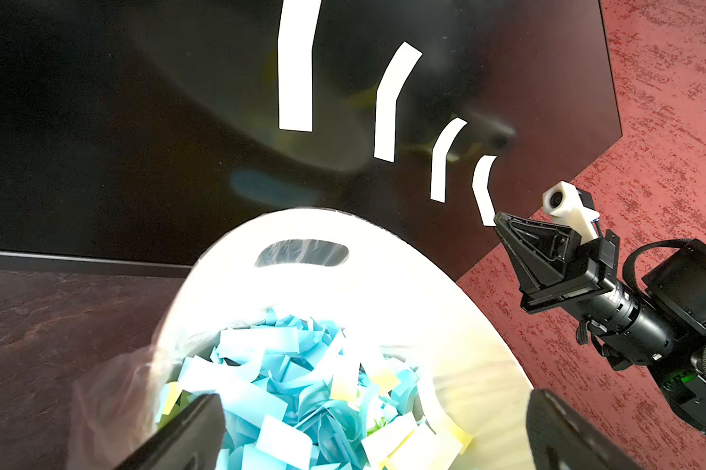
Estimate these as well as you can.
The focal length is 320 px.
The longest side of the sticky note at [282, 441] is approximately 3 cm.
